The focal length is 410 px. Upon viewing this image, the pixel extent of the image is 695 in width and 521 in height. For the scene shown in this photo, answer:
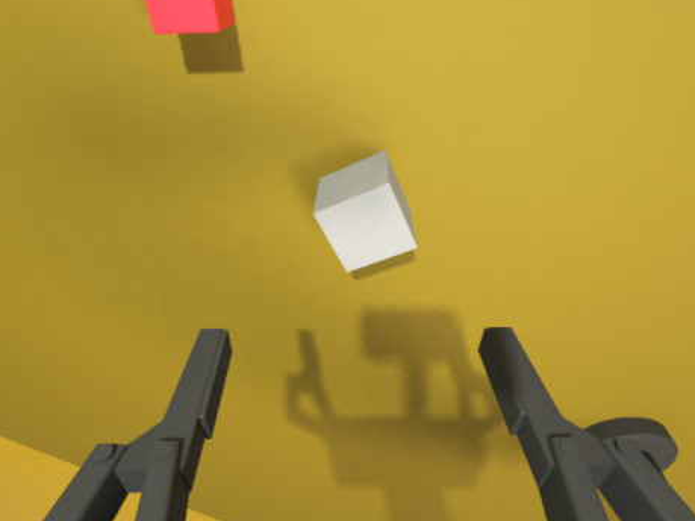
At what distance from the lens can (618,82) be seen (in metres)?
0.220

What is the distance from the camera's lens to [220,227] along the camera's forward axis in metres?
0.278

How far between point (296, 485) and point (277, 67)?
463 millimetres

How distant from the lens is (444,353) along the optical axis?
0.346 meters

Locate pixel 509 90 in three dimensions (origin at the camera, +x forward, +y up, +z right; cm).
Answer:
(22.3, 9.0, 8.5)

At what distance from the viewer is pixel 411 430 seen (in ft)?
1.363

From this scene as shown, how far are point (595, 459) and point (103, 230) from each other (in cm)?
29.9

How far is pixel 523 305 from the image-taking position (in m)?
0.312

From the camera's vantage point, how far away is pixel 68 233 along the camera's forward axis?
0.932 feet

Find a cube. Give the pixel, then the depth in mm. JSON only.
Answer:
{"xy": [365, 212], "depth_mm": 219}

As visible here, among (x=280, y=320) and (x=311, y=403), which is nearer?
(x=280, y=320)

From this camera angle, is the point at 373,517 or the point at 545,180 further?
the point at 373,517

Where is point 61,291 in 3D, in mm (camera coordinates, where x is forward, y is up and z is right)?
(316, -24, -223)

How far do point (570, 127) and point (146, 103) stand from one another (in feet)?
0.774

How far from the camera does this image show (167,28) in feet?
0.598

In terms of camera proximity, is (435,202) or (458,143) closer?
(458,143)

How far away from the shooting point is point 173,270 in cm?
30.1

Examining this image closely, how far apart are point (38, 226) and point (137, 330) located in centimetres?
10.8
